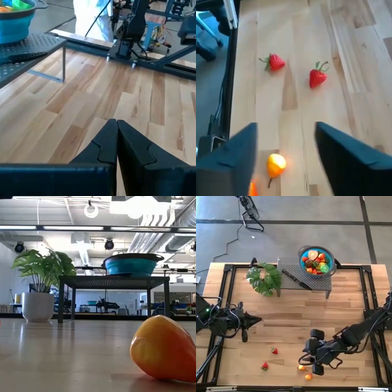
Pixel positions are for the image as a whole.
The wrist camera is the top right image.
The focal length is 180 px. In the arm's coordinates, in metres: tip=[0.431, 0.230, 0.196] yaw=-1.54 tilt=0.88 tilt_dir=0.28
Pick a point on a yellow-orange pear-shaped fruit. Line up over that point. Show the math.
Yellow-orange pear-shaped fruit: pixel (276, 163)
Spot straight below the gripper: (314, 166)
Error right in the picture ≈ -0.054 m
Error up in the picture ≈ 0.003 m
Picture right, in the arm's axes = (cos(yaw), sin(yaw)) = (cos(-1.54), sin(-1.54)) = (0.031, -1.000)
Picture up, in the arm's axes = (-sin(yaw), cos(yaw)) = (1.000, 0.031)
Move = error right × picture right + error up × picture up = -0.054 × (0.031, -1.000) + 0.003 × (1.000, 0.031) = (0.001, 0.054) m
New position = tip + move = (0.431, 0.230) + (0.001, 0.054) = (0.432, 0.284) m
Length of the move = √(0.001² + 0.054²) = 0.054 m
Already lined up (within 0.02 m)? 0.054 ≥ 0.02, so no
